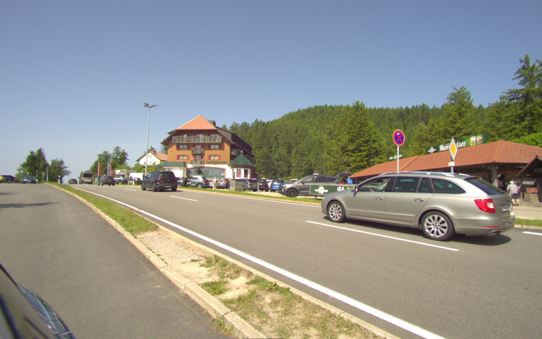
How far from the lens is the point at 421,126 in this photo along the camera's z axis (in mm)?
66640

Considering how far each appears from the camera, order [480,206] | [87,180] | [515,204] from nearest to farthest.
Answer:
[515,204] < [480,206] < [87,180]

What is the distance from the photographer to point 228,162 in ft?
254

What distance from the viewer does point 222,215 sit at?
9.73m

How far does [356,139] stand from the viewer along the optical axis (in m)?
67.1

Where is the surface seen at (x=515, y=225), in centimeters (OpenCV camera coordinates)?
(447, 100, 505)

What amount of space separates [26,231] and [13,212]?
4.78 metres

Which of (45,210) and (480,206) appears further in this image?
(45,210)

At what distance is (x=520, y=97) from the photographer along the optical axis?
5267cm

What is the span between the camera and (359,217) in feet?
24.9

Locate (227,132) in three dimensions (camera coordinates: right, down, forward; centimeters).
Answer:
(-1112, -971, 7910)

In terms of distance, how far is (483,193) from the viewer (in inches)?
214

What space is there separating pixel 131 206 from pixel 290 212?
7003mm

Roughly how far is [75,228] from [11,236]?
1290 mm

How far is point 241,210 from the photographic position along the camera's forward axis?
11114 millimetres

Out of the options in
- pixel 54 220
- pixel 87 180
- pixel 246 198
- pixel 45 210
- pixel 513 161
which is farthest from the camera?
pixel 87 180

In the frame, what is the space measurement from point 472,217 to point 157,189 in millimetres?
19964

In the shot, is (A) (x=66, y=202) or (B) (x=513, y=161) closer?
(A) (x=66, y=202)

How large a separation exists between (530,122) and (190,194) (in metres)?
60.7

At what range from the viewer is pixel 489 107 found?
222 ft

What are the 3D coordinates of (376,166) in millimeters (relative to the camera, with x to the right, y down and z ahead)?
(22493, -362, 57829)

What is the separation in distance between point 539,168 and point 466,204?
23.3 m
